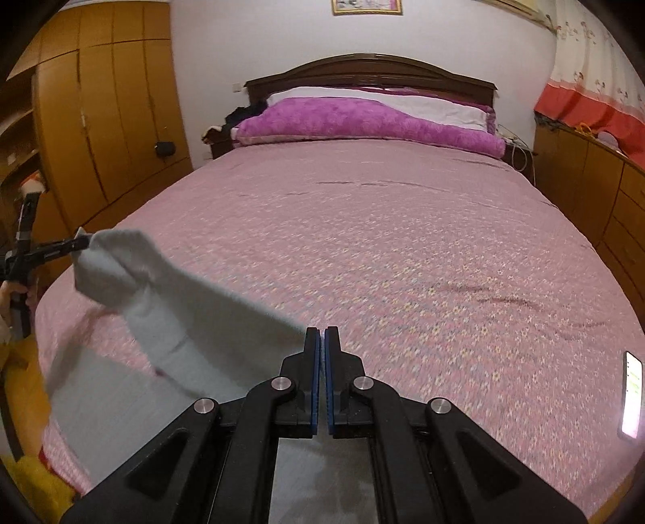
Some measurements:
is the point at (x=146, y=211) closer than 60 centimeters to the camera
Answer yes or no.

No.

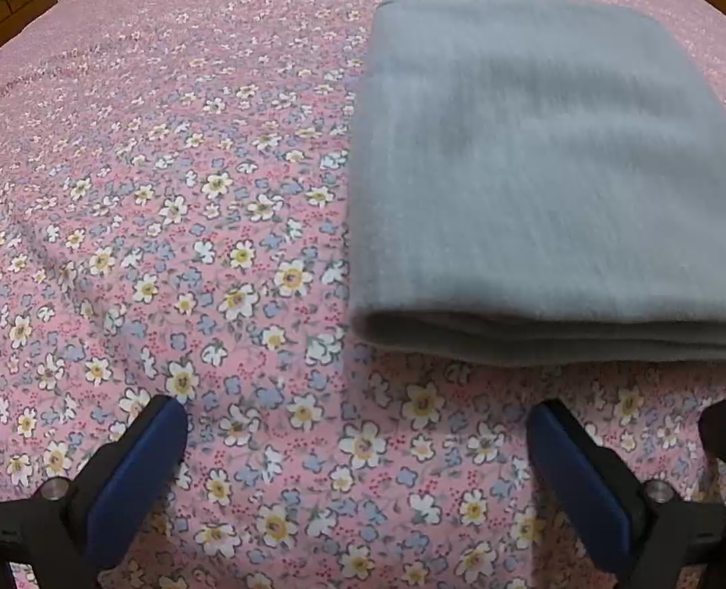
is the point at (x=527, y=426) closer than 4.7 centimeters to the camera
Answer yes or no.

No.

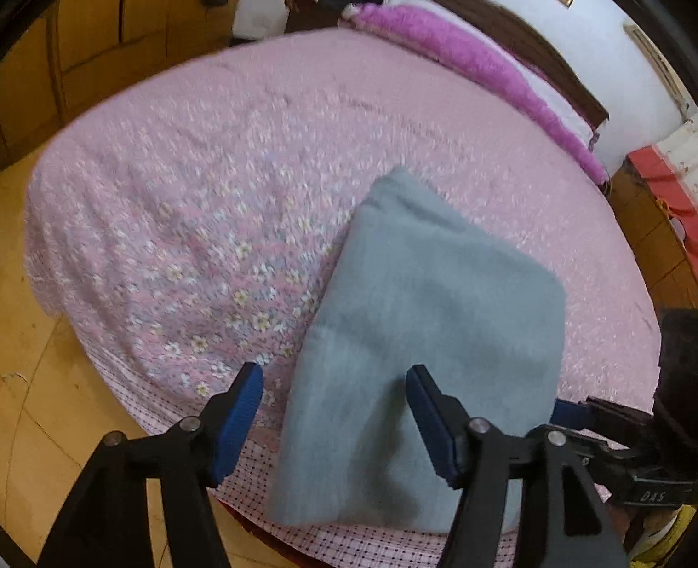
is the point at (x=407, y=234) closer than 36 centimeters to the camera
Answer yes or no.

Yes.

